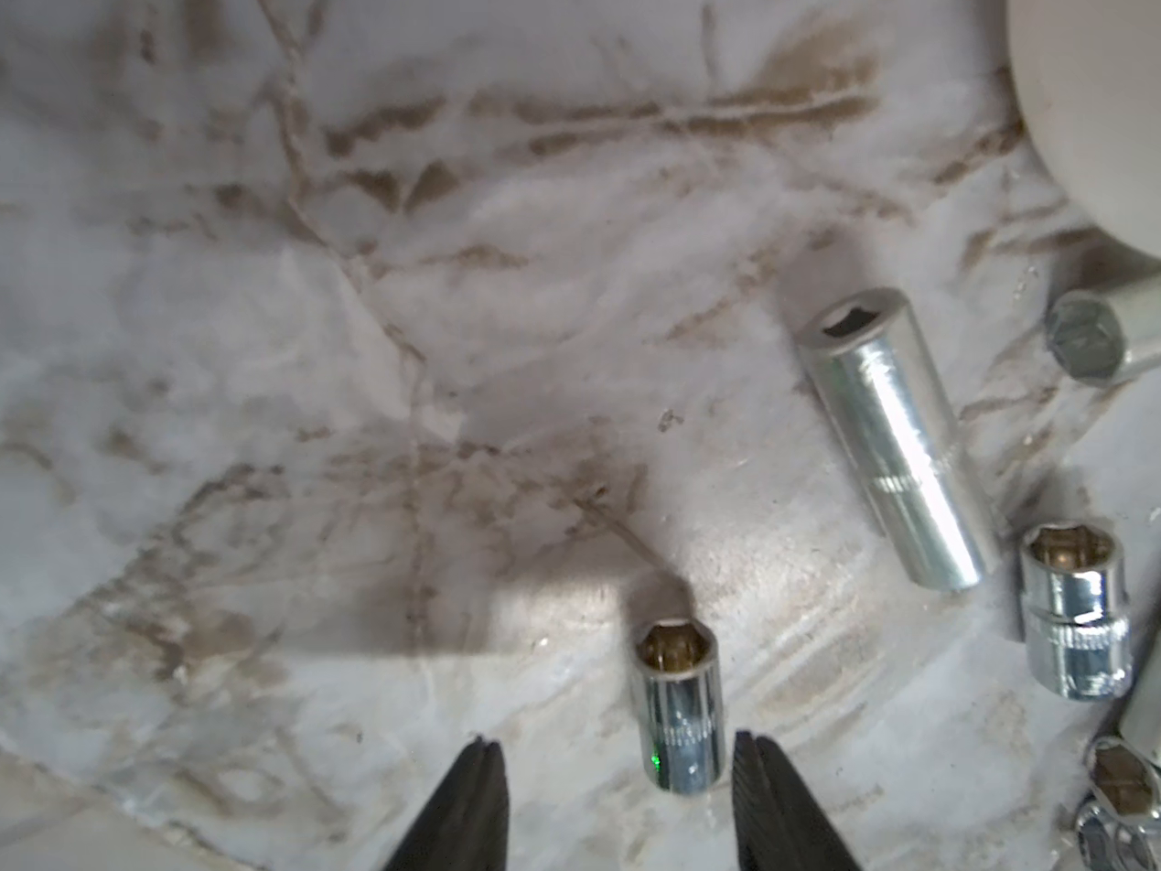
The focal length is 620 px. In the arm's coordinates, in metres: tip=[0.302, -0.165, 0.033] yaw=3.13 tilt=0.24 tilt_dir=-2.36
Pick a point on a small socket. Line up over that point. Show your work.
Small socket: pixel (680, 721)
Spot straight below the gripper: (605, 672)
Gap right in the image: about 0.012 m
Gap up in the image: about -0.001 m
Image right, in the arm's axes = (cos(yaw), sin(yaw)) = (cos(3.13), sin(3.13)) = (-1.000, 0.012)
Image up, in the arm's axes = (-sin(yaw), cos(yaw)) = (-0.012, -1.000)
Move = gap right * image right + gap up * image up = 0.012 * (-1.000, 0.012) + (-0.001) * (-0.012, -1.000) = (-0.012, 0.001) m
New position = tip + move = (0.302, -0.165) + (-0.012, 0.001) = (0.290, -0.164) m
Length of the move = sqrt((-0.012)^2 + 0.001^2) = 0.012 m
Lined up to begin with (within 0.02 m)? 0.012 < 0.02, so yes
